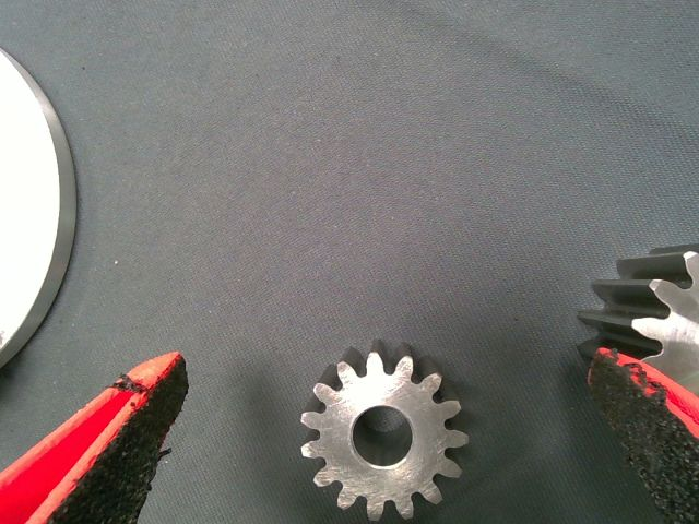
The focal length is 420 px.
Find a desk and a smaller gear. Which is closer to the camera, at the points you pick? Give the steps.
Desk: at (329, 164), depth ≈ 13.7 cm
Smaller gear: at (340, 438), depth ≈ 10.8 cm
Comparison: 10.8 < 13.7
Closer to the camera: smaller gear
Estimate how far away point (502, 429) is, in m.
0.13
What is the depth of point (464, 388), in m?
0.13
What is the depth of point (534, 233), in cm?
13.1
